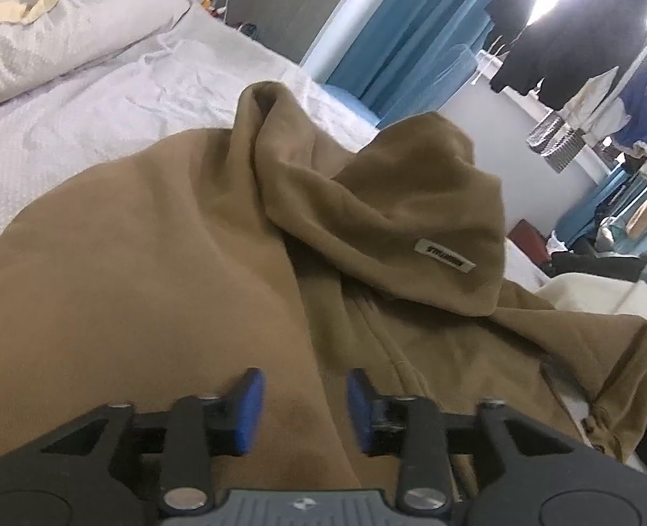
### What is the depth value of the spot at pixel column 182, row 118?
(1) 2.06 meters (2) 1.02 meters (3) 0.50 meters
3

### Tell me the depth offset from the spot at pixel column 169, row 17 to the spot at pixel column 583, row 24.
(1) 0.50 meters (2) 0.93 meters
1

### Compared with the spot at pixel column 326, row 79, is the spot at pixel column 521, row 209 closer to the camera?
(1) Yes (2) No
2

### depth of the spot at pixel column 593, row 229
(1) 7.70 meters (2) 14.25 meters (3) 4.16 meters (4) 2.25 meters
4

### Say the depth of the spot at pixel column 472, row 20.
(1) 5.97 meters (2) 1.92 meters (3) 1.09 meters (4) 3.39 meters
2

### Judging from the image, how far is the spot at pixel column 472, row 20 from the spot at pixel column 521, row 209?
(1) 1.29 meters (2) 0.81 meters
1

